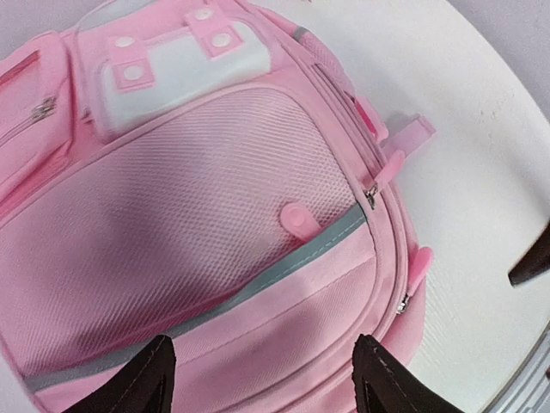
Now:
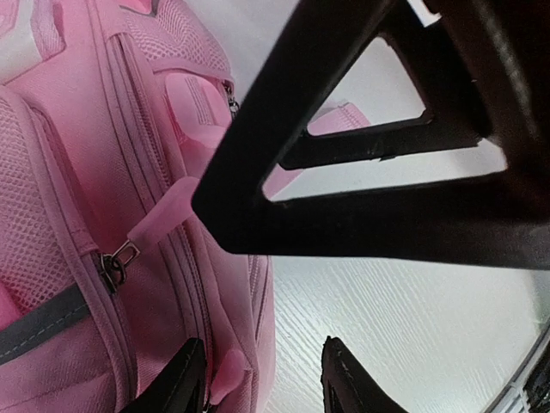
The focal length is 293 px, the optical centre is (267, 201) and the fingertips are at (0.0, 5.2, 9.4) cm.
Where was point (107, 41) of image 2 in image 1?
[310, 67]
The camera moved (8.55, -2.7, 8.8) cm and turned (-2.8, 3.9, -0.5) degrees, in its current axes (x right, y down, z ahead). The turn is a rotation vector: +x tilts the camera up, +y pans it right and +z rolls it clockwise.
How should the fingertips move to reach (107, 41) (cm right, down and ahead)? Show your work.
In image 1: (310, 67)
Lens distortion: too large to triangulate
Depth by eye: about 10.4 cm
Right of the camera: about -7.1 cm
Down from the camera: about -7.1 cm
Offset = (right, down, depth) - fingertips = (-7.1, -7.1, 10.4) - (0.0, 5.2, 9.4) = (-7.1, -12.3, 1.0) cm
Is that point where the fingertips would close? no
